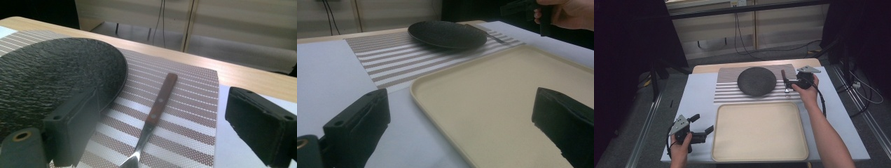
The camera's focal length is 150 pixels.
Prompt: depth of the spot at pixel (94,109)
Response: about 86 mm

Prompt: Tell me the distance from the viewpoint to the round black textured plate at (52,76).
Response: about 229 mm

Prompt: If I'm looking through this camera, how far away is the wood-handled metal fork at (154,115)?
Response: about 181 mm

